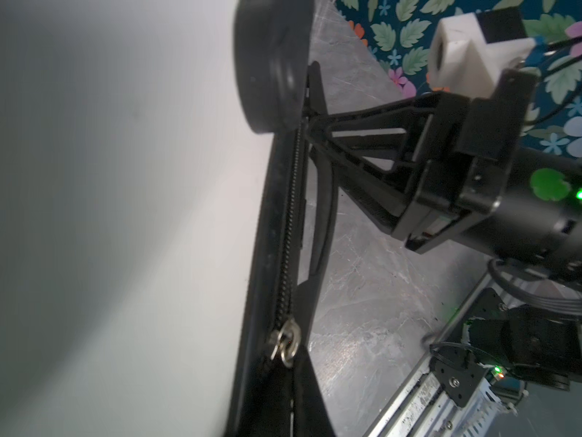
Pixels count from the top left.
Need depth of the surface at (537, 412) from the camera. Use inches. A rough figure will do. Approximately 15 in.
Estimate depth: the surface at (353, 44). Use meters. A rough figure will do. 0.60 m.
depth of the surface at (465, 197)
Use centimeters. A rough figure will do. 10 cm or so.
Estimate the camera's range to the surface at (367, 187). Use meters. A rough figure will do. The surface at (367, 187) sits about 0.15 m away.
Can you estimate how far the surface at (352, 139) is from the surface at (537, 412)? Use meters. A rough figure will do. Close to 0.55 m.
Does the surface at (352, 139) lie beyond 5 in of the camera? yes
